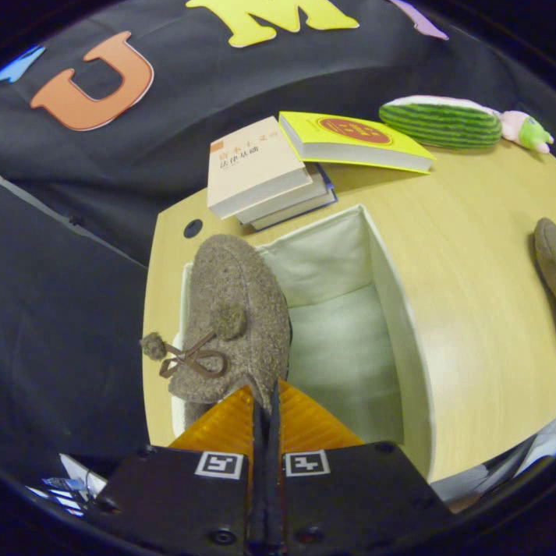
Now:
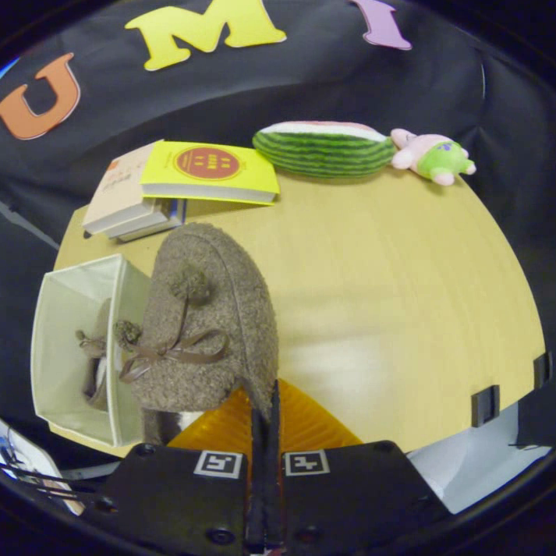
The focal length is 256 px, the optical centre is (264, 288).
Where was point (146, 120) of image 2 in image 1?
[244, 98]
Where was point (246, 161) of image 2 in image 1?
[386, 132]
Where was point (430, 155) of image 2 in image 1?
[525, 128]
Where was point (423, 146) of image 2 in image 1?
[517, 121]
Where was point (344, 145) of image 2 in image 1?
[477, 117]
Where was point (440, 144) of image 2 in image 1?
[527, 119]
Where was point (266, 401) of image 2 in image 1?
on the gripper
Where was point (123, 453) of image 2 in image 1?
hidden
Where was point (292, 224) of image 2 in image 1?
[461, 192]
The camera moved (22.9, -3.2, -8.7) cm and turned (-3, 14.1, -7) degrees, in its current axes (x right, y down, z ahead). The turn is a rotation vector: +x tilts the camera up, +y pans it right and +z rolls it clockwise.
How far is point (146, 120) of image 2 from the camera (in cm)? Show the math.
Same point in image 1: (244, 98)
Lens distortion: too large to triangulate
Depth ≈ 48.6 cm
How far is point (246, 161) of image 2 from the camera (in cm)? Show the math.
Same point in image 1: (386, 132)
Lens distortion: too large to triangulate
Depth ≈ 49.1 cm
